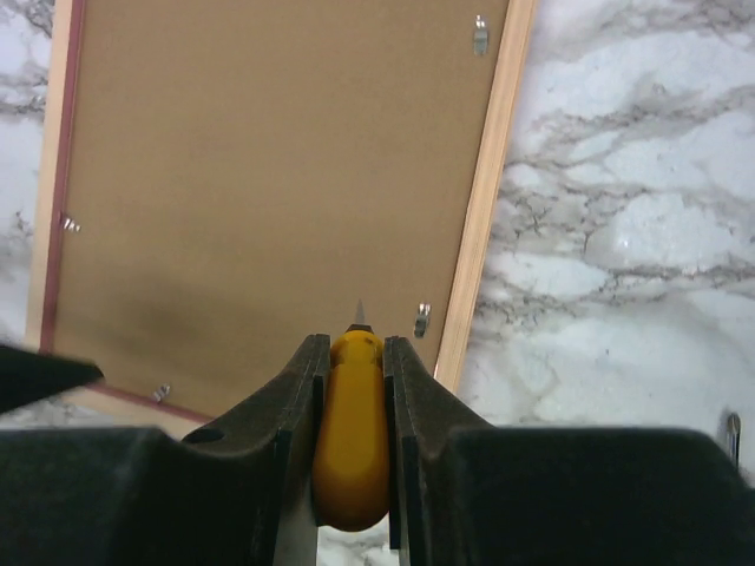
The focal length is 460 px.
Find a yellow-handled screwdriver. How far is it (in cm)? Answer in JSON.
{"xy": [360, 370], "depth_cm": 10.8}
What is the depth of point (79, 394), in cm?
35.4
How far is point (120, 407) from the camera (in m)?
0.34
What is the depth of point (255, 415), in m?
0.08
